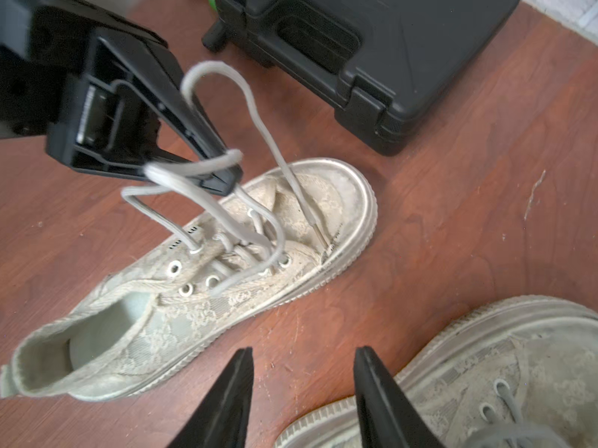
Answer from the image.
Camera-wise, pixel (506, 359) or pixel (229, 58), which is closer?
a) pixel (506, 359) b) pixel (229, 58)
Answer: a) pixel (506, 359)
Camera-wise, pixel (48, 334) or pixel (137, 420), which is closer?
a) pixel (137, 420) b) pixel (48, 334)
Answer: b) pixel (48, 334)
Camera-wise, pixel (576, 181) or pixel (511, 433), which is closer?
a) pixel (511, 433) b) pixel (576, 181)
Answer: a) pixel (511, 433)
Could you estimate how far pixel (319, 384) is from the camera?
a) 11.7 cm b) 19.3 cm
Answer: b) 19.3 cm
